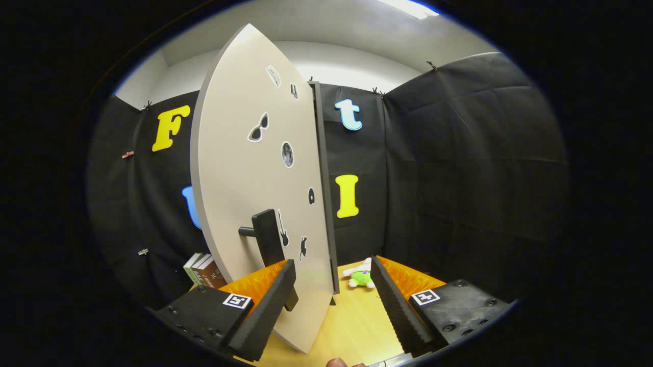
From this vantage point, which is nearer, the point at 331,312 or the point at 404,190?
the point at 331,312

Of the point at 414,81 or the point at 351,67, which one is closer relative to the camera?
the point at 414,81

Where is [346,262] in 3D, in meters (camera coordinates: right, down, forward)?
(0.129, 0.680, 1.255)

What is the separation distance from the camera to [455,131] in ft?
1.909

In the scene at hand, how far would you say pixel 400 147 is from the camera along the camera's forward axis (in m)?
1.079

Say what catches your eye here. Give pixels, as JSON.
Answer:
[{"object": "desk", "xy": [352, 326]}]

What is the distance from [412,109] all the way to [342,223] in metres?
1.001

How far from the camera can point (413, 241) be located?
1.055 meters

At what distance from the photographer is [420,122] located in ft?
2.674

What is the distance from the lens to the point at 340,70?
101.7cm

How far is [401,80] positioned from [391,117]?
2.276 ft

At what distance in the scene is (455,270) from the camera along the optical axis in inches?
24.76

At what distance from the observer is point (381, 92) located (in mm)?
1135

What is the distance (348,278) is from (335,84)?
1473 mm

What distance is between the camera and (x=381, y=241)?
1330 mm

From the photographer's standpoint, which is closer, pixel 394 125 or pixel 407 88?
pixel 407 88

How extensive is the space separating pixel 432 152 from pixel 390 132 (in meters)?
0.456

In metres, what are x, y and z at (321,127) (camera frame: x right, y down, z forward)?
(-0.027, -0.202, 0.441)
